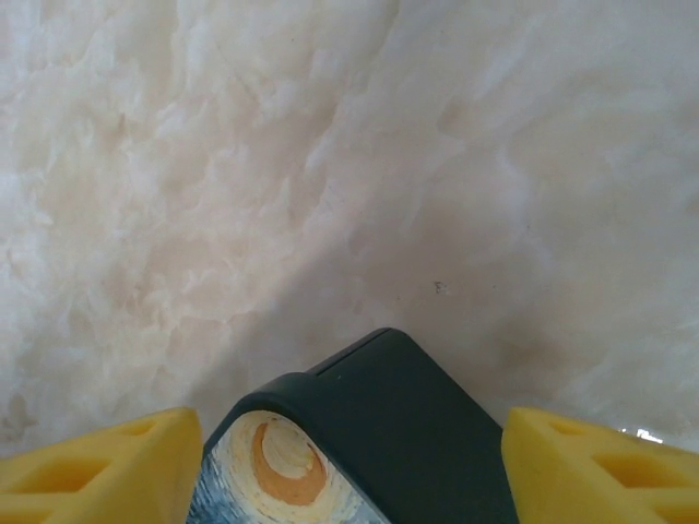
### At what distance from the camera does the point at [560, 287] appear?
It's 136 millimetres away.

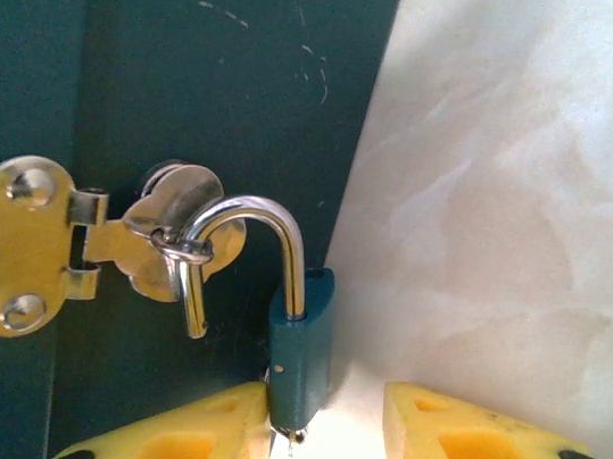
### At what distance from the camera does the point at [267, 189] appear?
It's 85 millimetres away.

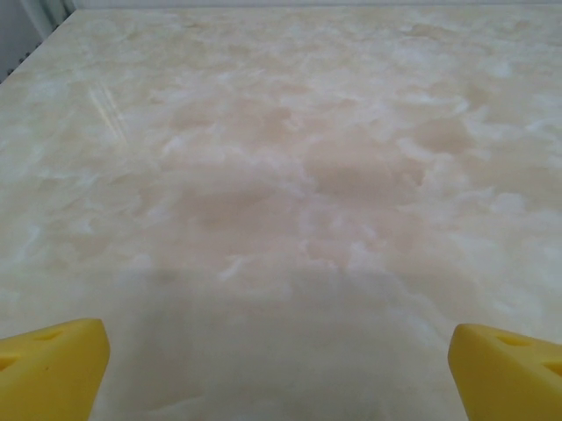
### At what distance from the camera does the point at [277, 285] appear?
It's 166 millimetres away.

